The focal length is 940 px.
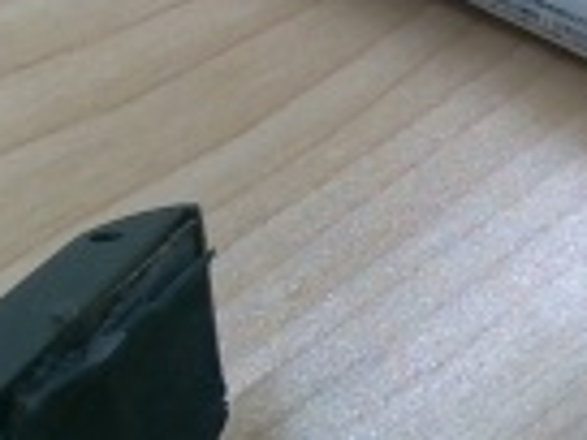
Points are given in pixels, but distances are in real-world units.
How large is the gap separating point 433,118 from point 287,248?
0.096ft

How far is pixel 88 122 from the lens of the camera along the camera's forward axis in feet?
0.475

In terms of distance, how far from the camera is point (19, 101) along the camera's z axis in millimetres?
148

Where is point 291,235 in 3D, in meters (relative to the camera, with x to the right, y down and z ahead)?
(0.000, 0.002, 0.133)

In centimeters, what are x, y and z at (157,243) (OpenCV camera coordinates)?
(-1.2, 0.2, 9.4)

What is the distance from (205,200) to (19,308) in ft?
0.182

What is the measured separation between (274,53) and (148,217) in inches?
2.20

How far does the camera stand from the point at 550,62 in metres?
0.141

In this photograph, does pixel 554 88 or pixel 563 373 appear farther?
pixel 554 88

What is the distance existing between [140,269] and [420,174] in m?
0.056

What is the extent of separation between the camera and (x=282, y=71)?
0.146 m

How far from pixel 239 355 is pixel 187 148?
3.2 centimetres

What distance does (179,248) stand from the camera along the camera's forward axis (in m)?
0.096

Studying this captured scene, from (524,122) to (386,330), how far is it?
1.52 inches

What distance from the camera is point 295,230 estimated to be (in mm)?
133

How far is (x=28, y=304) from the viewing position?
0.084 meters

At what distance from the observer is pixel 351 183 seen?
0.445ft

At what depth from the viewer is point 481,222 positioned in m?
0.130

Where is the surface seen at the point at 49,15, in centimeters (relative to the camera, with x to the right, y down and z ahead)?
(-3.5, -3.0, 15.5)

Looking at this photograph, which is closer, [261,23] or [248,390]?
[248,390]

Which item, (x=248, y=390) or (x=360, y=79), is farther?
(x=360, y=79)
